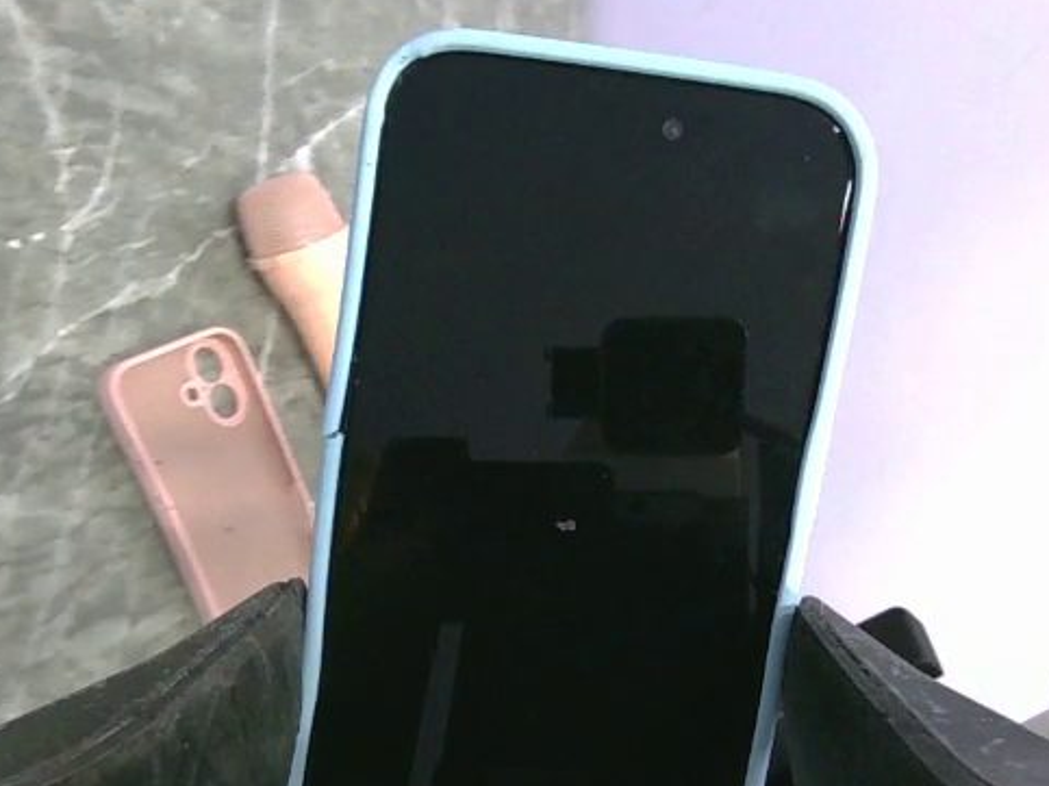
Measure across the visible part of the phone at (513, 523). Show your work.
Actual size ≈ 7.1 cm
Opposite edges: (319, 496), (801, 565)
Size in pixels = √((801 - 319)² + (565 - 496)²) = 487 px
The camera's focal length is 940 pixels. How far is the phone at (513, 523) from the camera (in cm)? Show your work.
Depth = focal length · actual size / size in pixels = 940 · 7.1 / 487 = 13.7 cm
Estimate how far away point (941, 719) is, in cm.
9.3
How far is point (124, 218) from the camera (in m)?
0.396
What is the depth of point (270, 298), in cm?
46.5
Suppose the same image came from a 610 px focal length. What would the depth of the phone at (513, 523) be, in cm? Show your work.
Depth = focal length · actual size / size in pixels = 610 · 7.1 / 487 = 8.9 cm
